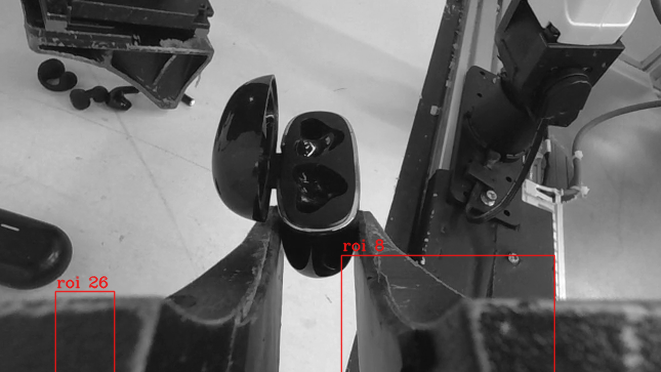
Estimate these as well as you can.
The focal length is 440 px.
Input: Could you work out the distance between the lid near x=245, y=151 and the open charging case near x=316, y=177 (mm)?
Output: 22 millimetres
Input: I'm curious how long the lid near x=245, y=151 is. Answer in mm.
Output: 38 millimetres
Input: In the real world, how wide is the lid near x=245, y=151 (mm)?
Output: 16 millimetres
